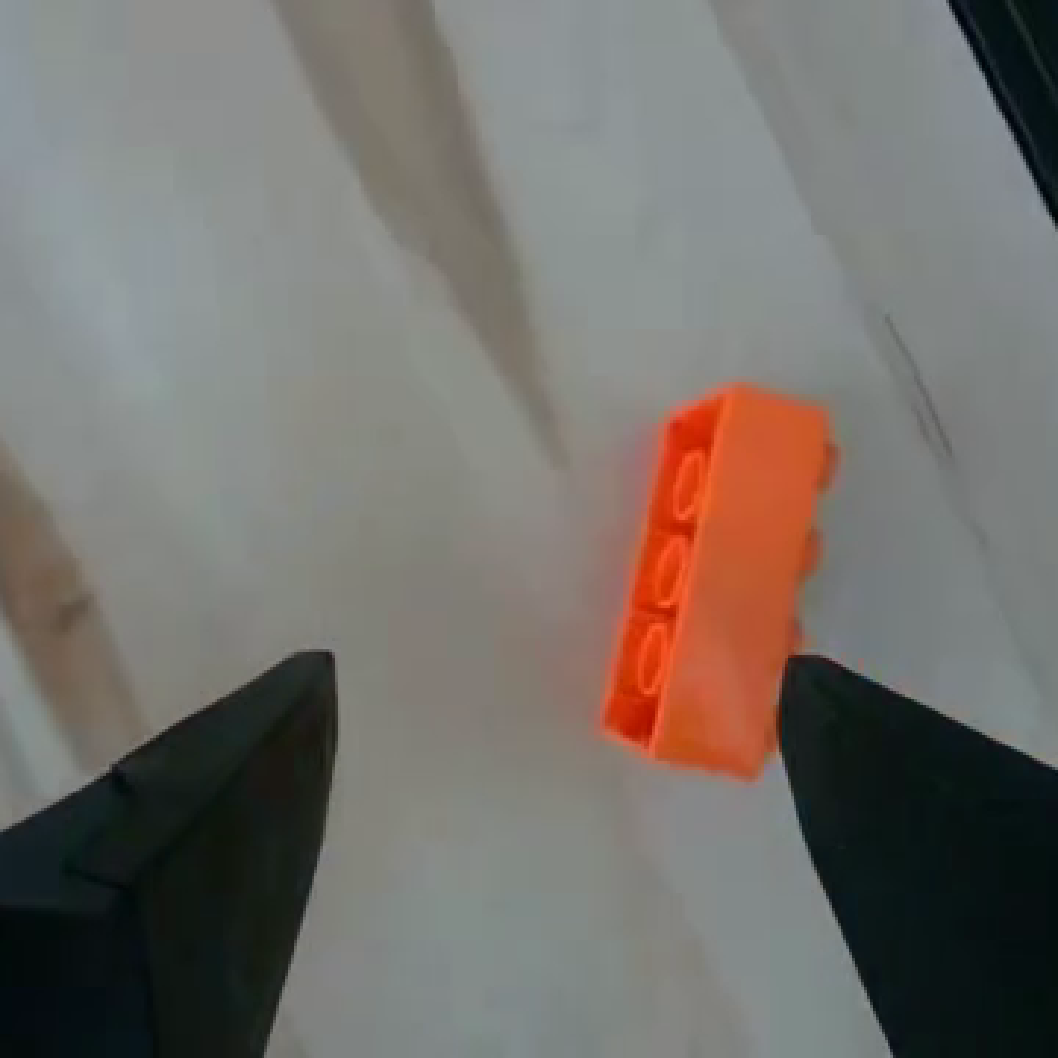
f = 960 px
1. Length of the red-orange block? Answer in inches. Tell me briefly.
2.4 inches.
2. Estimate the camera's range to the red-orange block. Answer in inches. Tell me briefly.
Roughly 6.0 inches.
